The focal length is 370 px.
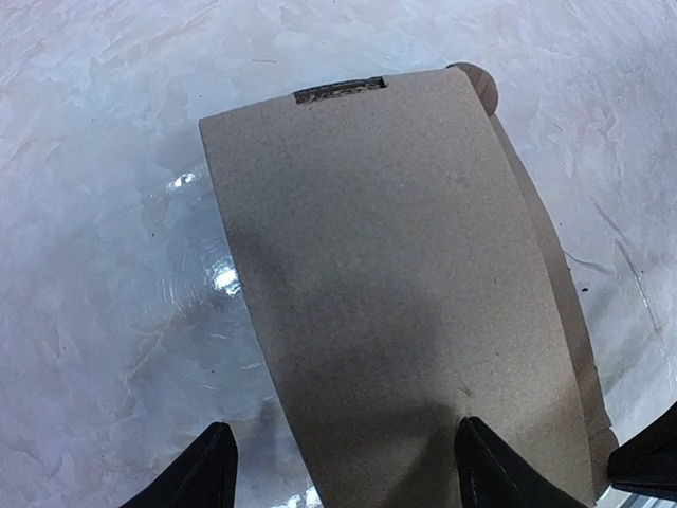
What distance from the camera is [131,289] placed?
0.463 feet

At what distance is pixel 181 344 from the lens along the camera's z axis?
140mm

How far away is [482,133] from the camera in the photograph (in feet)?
0.410

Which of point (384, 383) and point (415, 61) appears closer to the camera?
point (384, 383)

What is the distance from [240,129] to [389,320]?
0.251ft

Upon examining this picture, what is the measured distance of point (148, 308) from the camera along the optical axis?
0.141 metres

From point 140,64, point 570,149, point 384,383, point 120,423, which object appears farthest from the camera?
point 570,149

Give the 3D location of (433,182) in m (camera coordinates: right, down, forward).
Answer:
(0.031, -0.024, 0.121)

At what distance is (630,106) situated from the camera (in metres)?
0.198

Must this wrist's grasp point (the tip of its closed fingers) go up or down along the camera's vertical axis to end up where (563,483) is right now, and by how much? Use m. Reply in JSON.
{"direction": "down", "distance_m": 0.029}

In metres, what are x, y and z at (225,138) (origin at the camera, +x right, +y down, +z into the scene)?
(-0.037, -0.038, 0.113)

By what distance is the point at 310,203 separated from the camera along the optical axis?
0.114 metres

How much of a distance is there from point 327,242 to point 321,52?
114mm

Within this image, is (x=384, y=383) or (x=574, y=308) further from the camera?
(x=574, y=308)

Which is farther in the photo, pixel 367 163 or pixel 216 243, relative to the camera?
pixel 216 243

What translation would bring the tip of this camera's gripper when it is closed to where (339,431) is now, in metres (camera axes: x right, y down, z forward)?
(-0.001, 0.001, 0.008)

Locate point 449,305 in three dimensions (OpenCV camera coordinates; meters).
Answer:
(0.035, 0.016, 0.114)

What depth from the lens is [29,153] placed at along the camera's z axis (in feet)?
0.469

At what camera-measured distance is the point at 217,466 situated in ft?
0.262

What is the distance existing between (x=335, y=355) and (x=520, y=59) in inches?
7.95

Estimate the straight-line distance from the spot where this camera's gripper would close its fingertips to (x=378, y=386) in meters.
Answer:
0.020

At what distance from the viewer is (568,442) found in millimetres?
108

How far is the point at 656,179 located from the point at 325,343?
25.1 centimetres

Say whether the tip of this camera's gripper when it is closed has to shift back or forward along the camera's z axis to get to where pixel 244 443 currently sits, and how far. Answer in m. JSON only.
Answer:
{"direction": "forward", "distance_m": 0.043}

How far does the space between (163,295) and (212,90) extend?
0.098 m

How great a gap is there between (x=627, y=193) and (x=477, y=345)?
0.168 m

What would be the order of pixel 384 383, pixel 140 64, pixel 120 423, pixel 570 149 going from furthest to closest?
pixel 570 149, pixel 140 64, pixel 120 423, pixel 384 383
